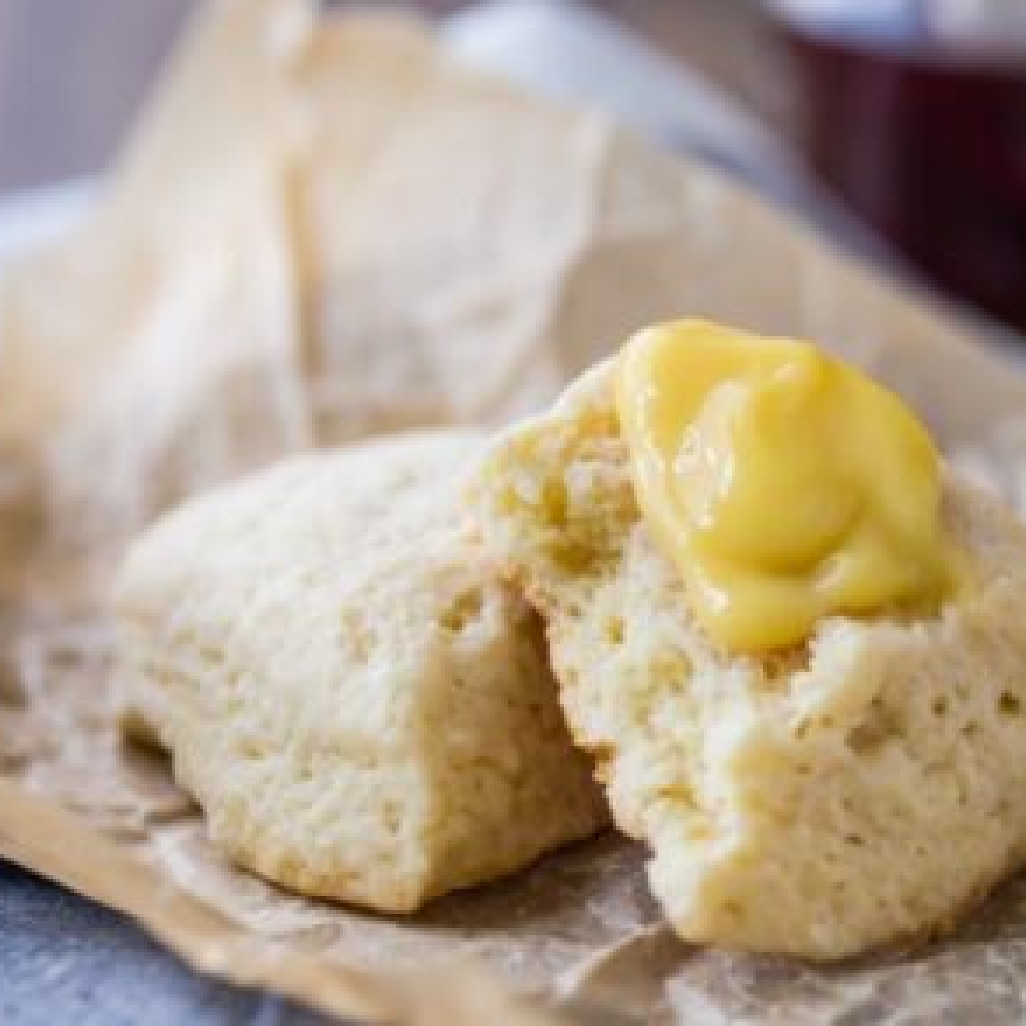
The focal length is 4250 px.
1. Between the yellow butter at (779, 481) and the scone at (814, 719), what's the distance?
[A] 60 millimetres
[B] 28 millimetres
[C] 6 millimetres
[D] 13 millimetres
B
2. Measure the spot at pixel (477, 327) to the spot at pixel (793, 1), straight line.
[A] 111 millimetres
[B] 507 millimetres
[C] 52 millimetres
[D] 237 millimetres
A
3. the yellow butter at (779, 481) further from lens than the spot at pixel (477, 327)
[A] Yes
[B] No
B
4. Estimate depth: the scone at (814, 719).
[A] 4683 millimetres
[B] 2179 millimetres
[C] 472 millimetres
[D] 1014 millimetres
C
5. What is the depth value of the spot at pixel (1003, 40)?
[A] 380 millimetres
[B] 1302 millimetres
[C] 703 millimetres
C
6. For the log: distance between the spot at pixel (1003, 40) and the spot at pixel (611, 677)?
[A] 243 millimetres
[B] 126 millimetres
A
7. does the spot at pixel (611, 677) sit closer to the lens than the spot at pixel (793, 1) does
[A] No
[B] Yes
B
